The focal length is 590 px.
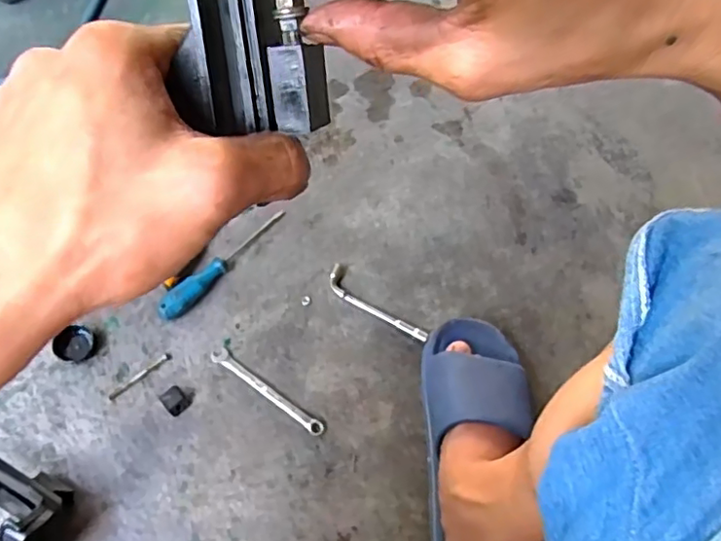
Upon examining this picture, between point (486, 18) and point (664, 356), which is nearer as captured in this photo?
point (486, 18)

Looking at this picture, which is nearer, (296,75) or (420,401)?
(296,75)

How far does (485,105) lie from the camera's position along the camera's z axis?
2.804 feet

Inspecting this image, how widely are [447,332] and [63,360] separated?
1.445ft

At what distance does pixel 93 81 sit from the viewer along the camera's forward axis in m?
0.18

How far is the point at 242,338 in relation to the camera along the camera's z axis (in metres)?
0.70

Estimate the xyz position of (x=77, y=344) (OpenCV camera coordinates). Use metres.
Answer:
(-0.322, 0.085, 0.675)

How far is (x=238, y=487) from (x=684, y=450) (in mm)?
487

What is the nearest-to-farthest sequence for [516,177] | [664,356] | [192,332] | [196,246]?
[196,246]
[664,356]
[192,332]
[516,177]

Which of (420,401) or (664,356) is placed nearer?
(664,356)

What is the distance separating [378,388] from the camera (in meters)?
0.69

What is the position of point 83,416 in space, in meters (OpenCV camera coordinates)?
(-0.308, 0.162, 0.658)

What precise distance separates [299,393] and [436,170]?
0.35m

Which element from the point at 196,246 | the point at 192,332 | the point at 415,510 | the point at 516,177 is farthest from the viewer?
the point at 516,177

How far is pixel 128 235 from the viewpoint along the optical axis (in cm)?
17.9

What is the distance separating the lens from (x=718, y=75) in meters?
0.18

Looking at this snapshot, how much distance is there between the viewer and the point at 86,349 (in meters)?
0.68

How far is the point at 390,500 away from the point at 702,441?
435 mm

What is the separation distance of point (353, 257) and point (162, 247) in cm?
56.7

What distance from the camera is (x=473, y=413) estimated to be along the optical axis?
1.962 ft

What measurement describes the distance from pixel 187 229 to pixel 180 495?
0.53 metres

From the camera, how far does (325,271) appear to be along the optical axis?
0.74 meters

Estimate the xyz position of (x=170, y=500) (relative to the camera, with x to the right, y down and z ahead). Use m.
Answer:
(-0.201, 0.244, 0.629)
